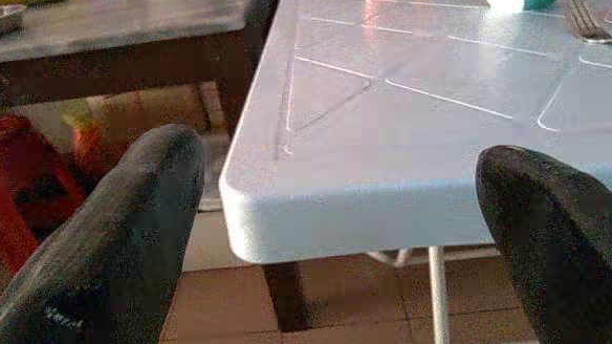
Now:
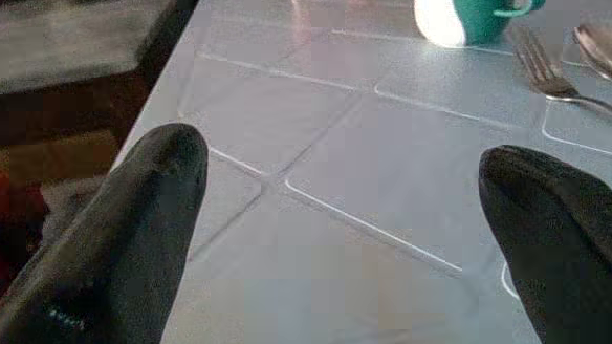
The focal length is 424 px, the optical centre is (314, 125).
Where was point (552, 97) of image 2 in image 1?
[591, 40]
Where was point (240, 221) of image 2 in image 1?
[357, 99]
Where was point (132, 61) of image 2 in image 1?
[241, 22]
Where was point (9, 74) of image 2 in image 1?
[147, 28]
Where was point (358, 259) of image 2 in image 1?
[442, 114]
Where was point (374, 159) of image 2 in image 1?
[450, 72]
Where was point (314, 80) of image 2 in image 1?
[398, 31]
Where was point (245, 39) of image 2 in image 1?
[335, 7]
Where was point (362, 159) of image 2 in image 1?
[440, 72]
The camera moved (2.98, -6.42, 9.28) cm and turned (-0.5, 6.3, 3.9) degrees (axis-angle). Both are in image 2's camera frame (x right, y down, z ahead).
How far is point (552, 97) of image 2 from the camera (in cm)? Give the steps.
Match in image 1: (591, 40)
Lens distortion: small
Corrected for the turn = (591, 40) rotated by (0.5, -6.3, -3.9) degrees = (523, 25)
Parallax in y = 25 − 97 = -72 px
Pixels from centre = 25 − 125 = -100 px
Depth = (focal length × move down − pixels from centre × move ahead) / parallax = (424 × (-6.42) − (-100) × 9.28) / (-72) = (-2722.08 − (-928)) / (-72) = -1794.08 / (-72) = 24.9 cm
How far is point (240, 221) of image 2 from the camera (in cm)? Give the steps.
Match in image 1: (357, 99)
Lens distortion: small
Corrected for the turn = (357, 99) rotated by (0.5, -6.3, -3.9) degrees = (308, 94)
Parallax in y = 94 − 221 = -127 px
Pixels from centre = 94 − 125 = -31 px
Depth = (focal length × move down − pixels from centre × move ahead) / parallax = (424 × (-6.42) − (-31) × 9.28) / (-127) = (-2722.08 − (-287.68)) / (-127) = -2434.4 / (-127) = 19.2 cm
